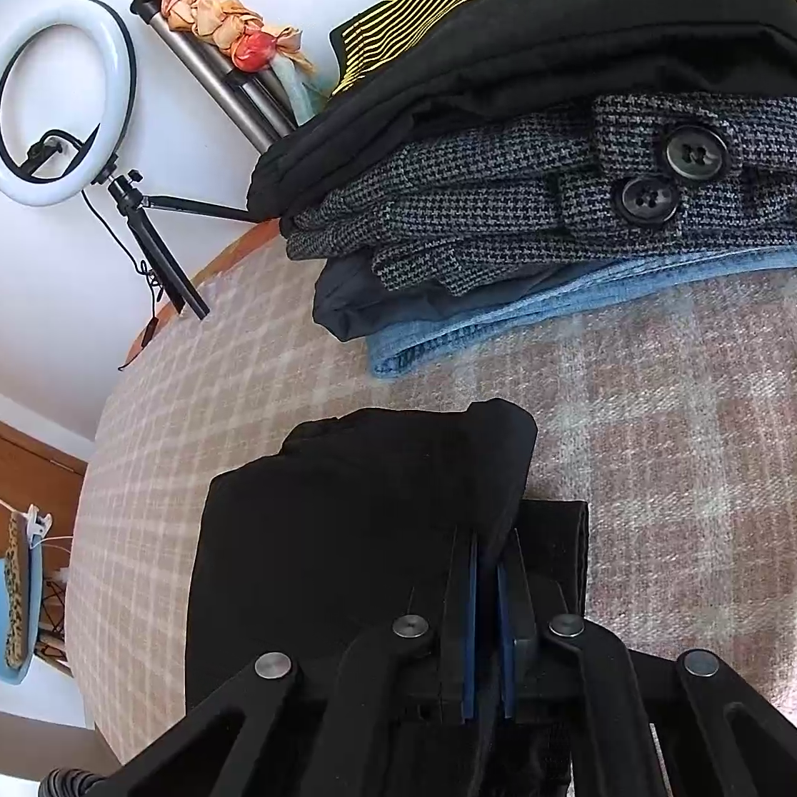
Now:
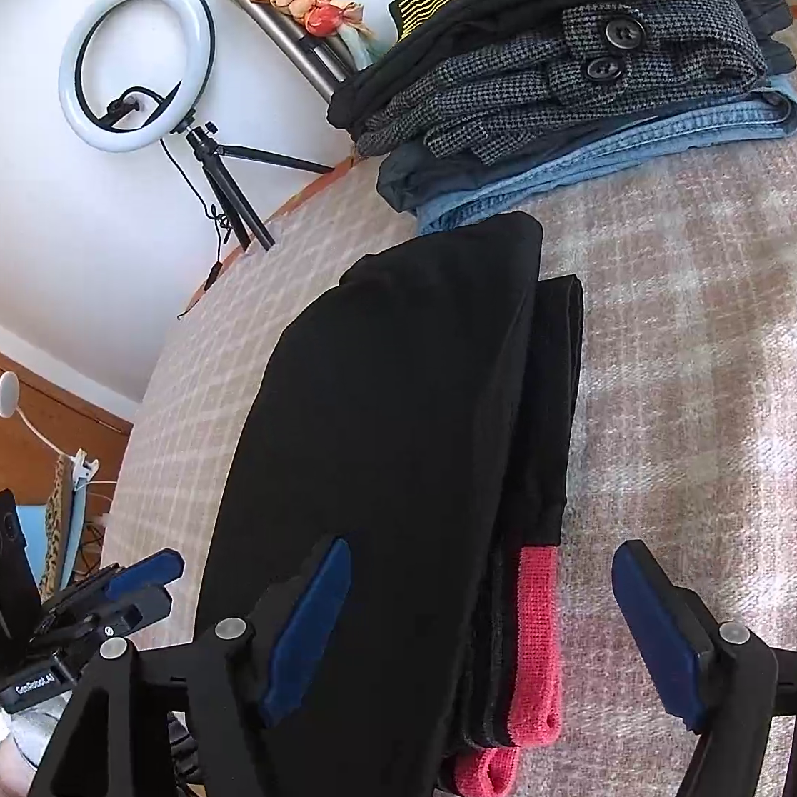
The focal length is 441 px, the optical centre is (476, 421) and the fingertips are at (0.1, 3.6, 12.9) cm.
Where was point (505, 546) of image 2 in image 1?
out of view
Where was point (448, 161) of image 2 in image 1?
[405, 290]
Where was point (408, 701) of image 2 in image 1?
out of view
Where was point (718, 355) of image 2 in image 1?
[744, 620]
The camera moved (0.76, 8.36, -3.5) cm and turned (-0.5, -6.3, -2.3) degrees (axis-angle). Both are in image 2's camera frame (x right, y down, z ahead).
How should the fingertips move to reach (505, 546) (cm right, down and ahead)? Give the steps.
Match in image 1: out of view, so can't triangulate
Depth by eye ~ 13.0 cm
Right of the camera = (x - centre x) * depth / focal length = (505 - 476) * 13.0 / 441 = 0.9 cm
Down from the camera = (y - centre y) * depth / focal length = (546 - 421) * 13.0 / 441 = 3.7 cm
Offset = (right, down, depth) - fingertips = (0.9, 3.7, 13.0) - (0.1, 3.6, 12.9) = (0.8, 0.1, 0.1) cm
Would closing now pinch that exact spot? yes
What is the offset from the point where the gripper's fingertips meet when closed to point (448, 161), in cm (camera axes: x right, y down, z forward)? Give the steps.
Match in image 1: (405, 290)
Lens distortion: too large to triangulate
Depth by eye ~ 20.4 cm
Right of the camera ~ -1.5 cm
Down from the camera ~ -13.8 cm
Offset = (right, down, depth) - fingertips = (-1.5, -13.8, 20.4) - (0.1, 3.6, 12.9) = (-1.6, -17.4, 7.5) cm
Would closing now pinch that exact spot? no
